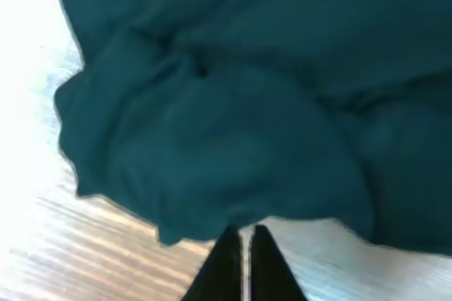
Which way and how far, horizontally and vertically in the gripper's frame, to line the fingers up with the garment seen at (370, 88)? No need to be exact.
Right: 8 centimetres, then down: 2 centimetres
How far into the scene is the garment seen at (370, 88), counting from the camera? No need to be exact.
25 centimetres
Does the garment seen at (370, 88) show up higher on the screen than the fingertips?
Yes
